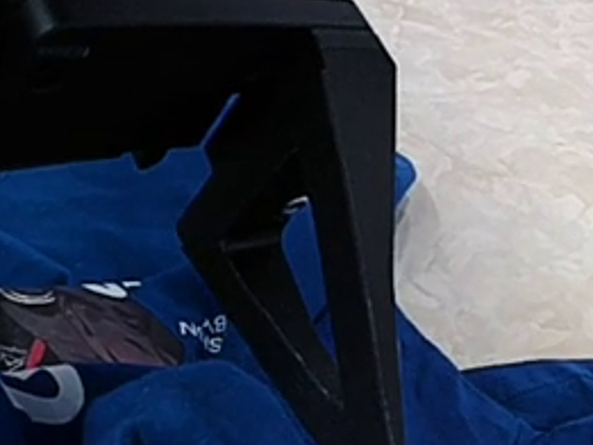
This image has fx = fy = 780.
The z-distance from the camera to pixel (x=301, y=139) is 0.143 m.
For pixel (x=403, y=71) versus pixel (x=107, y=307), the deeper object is pixel (x=403, y=71).
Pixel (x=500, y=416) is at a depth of 0.270 m.
